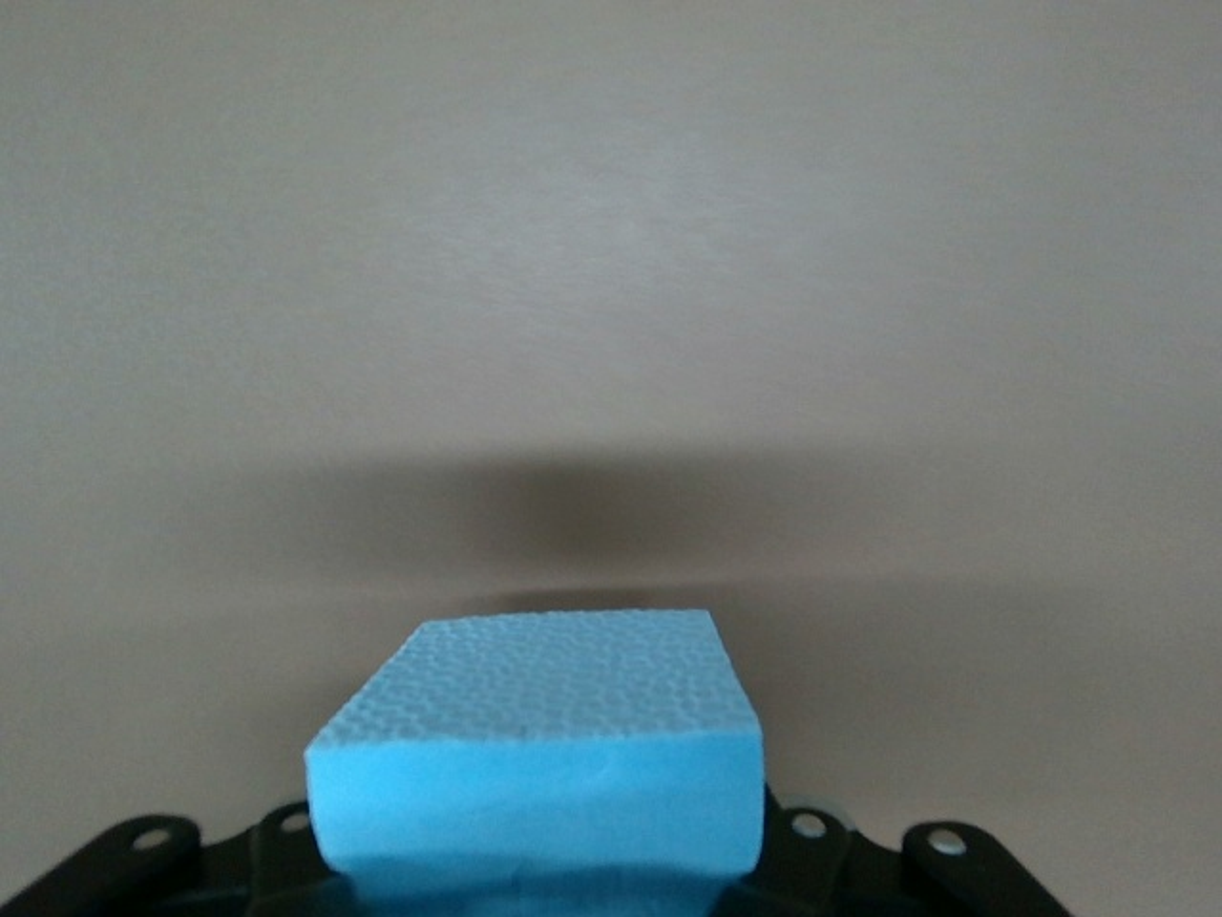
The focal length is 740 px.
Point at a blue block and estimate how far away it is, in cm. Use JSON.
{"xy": [545, 746], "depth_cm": 9.6}
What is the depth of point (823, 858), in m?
0.108
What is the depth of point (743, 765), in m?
0.097
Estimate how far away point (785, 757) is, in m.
0.205
